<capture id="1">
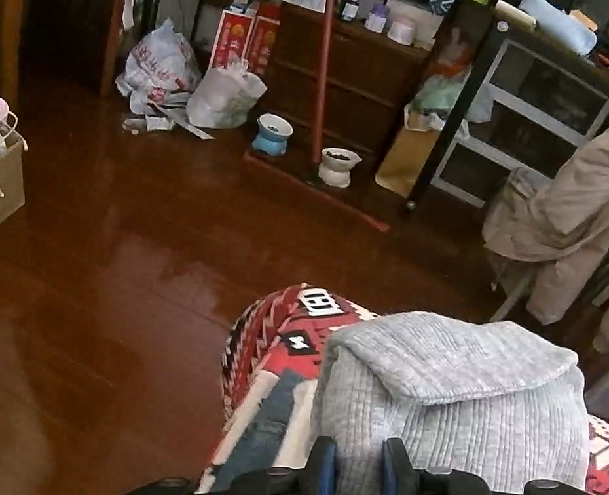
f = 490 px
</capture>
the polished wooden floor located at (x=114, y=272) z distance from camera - 109 cm
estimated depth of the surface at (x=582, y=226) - 96 cm
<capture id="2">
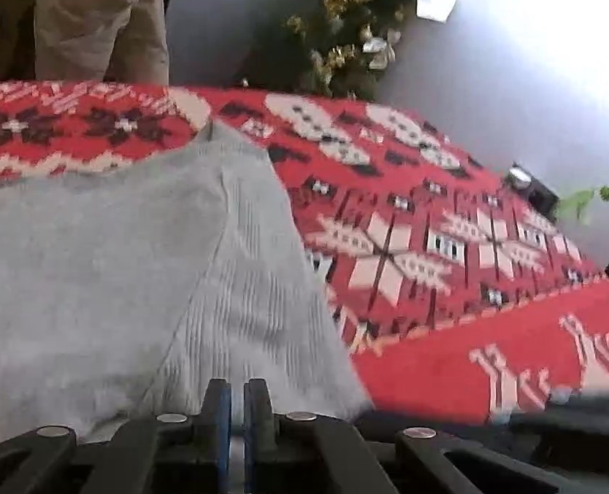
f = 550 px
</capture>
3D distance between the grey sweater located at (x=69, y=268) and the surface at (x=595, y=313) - 38 cm
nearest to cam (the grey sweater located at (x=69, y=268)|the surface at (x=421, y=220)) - The grey sweater located at (x=69, y=268)
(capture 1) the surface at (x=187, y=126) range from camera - 164 cm
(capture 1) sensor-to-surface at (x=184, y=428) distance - 85 cm
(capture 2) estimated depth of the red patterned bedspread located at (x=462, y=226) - 42 cm
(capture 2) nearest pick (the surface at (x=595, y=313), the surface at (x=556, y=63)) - The surface at (x=595, y=313)
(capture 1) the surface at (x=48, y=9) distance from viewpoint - 186 cm
